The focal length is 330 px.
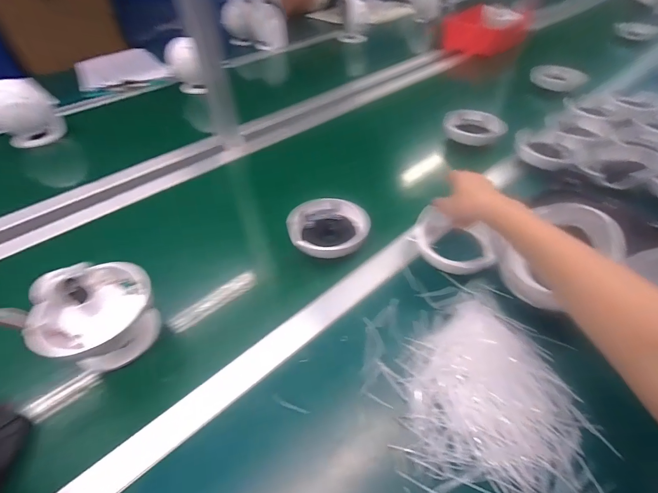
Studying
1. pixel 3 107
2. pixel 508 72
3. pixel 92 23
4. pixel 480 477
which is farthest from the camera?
pixel 92 23

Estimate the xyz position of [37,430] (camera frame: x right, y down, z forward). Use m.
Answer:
(-0.326, 0.206, 0.368)

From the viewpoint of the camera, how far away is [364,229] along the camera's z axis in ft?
1.714

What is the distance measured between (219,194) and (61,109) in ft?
1.325

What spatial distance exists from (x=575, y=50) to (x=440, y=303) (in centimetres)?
154.9

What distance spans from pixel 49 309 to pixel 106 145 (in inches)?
26.79

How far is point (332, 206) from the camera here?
0.563 m

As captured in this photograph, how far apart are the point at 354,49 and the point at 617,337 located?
1359 mm

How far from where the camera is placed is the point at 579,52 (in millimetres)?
1360

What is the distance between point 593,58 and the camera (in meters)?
1.314

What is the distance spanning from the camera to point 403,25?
1.329m

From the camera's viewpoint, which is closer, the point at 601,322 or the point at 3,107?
the point at 601,322

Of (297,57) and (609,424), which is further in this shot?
(297,57)

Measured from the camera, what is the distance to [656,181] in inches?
22.39

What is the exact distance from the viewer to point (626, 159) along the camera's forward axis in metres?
0.612

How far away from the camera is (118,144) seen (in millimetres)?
921

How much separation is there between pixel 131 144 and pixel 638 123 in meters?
1.246

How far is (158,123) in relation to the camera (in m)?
0.982

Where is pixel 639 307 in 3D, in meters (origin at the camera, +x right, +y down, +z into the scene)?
(0.237, 0.047, 0.252)

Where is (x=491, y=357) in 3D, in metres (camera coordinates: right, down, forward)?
(0.193, 0.132, 0.392)

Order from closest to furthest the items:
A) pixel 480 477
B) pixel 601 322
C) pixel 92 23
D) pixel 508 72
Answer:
pixel 601 322 → pixel 480 477 → pixel 508 72 → pixel 92 23

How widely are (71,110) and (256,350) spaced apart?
0.812 m

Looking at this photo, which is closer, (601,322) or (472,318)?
(601,322)
